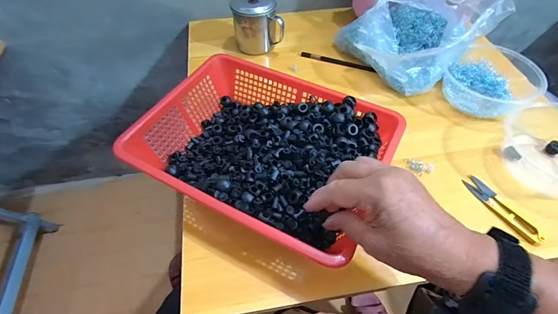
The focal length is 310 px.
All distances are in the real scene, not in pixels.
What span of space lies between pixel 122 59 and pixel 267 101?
1.499 feet

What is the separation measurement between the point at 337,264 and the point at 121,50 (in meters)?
0.69

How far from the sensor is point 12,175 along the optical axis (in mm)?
991

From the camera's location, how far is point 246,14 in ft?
1.78

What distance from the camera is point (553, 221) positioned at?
0.39 meters

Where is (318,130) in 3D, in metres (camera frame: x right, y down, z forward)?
(0.049, -0.033, 0.385)

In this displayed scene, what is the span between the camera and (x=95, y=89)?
77.2 cm

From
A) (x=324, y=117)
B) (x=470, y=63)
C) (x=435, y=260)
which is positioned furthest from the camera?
(x=470, y=63)

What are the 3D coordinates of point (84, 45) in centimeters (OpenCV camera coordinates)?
(-42.6, -24.4, 68.1)

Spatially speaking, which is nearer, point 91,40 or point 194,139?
point 194,139

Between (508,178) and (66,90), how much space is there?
91.6 cm

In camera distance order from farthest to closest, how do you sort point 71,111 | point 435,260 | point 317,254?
1. point 71,111
2. point 317,254
3. point 435,260

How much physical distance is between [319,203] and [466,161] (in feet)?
0.92

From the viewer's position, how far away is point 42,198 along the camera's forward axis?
3.298 ft

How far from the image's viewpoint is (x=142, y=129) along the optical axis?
396mm

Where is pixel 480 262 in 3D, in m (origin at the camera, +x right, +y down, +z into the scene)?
(0.142, 0.075, 0.219)

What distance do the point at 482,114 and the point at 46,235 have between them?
3.718ft

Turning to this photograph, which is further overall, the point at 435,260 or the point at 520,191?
the point at 520,191

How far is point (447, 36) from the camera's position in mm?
495

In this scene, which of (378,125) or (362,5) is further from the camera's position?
(362,5)

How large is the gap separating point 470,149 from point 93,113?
0.86 metres

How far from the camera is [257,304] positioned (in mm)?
337

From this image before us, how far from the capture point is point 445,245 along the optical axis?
8.87 inches
